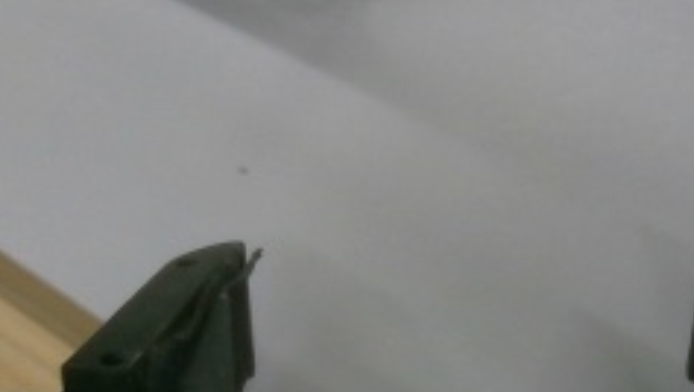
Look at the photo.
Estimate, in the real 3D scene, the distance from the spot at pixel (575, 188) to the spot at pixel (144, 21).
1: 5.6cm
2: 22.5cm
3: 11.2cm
3
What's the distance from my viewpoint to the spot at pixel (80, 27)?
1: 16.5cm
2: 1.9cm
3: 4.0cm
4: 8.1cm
1
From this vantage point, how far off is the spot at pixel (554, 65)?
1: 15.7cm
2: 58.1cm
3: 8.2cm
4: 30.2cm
1
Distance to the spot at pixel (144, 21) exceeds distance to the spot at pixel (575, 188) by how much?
2.6cm
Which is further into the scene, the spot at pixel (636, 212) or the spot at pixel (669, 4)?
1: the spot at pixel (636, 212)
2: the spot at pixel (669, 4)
2
